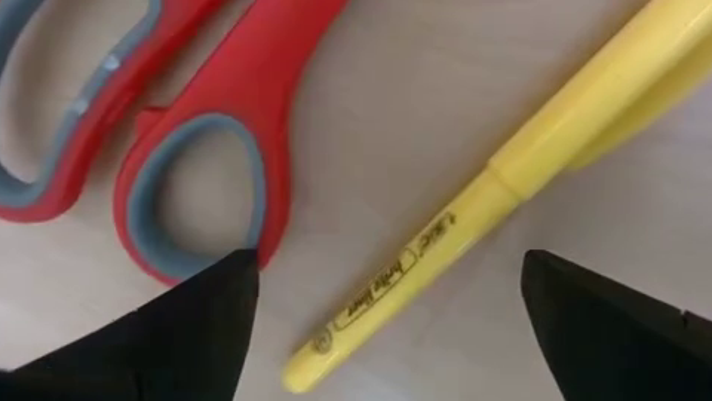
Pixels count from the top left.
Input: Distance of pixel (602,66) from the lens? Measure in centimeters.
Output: Depth: 8.4 centimeters.
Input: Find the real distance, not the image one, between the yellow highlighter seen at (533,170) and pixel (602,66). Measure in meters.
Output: Roughly 0.021 meters.
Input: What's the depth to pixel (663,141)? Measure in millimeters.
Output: It's 94 millimeters away.
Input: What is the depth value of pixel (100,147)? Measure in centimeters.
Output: About 9.6 centimeters from the camera.
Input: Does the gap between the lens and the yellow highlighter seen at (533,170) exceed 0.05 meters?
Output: Yes.
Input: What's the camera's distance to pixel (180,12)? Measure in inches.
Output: About 3.2 inches from the camera.
